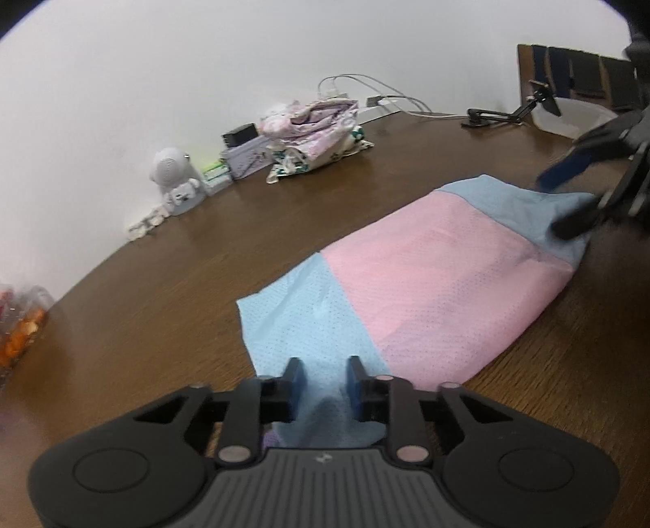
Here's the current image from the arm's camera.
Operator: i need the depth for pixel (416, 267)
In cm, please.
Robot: 19.3
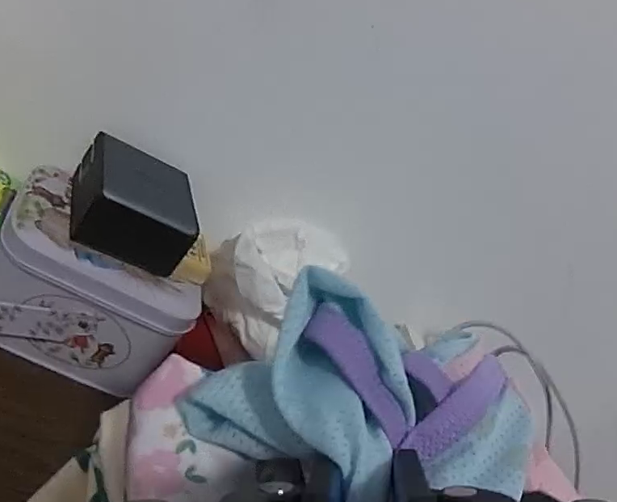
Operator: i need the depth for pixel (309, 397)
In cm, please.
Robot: 13.4
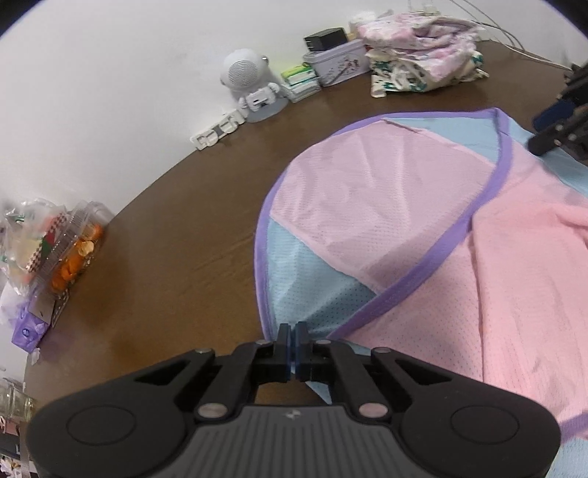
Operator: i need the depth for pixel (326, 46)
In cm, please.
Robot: 35.5
